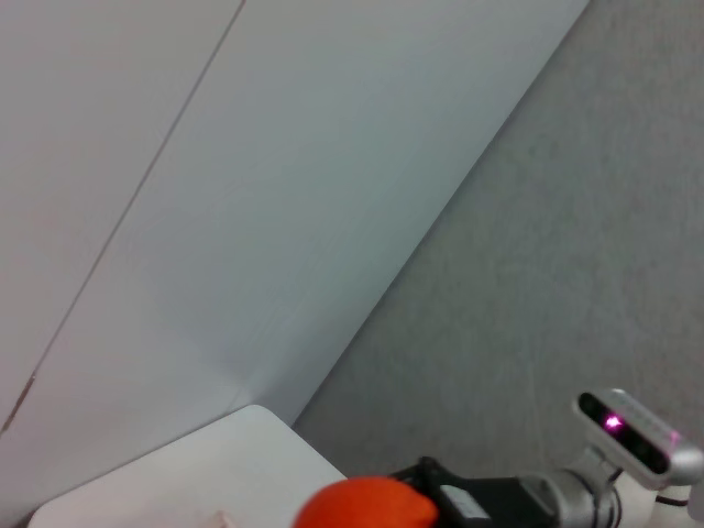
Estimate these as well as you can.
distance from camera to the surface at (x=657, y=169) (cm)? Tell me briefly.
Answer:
The surface at (x=657, y=169) is at a depth of 92.3 centimetres.
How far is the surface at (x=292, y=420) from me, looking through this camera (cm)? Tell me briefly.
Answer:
Relative to the camera, the surface at (x=292, y=420) sits at a depth of 113.3 centimetres.
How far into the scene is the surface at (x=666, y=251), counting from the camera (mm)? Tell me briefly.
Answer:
Seen from the camera, the surface at (x=666, y=251) lies at a depth of 927 millimetres.
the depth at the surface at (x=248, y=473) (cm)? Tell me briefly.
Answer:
Looking through the camera, the surface at (x=248, y=473) is about 70.0 centimetres away.
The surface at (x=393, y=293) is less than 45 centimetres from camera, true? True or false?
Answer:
false
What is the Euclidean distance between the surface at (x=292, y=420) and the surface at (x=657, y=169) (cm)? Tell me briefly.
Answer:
The 3D distance between the surface at (x=292, y=420) and the surface at (x=657, y=169) comes to 68.1 centimetres.
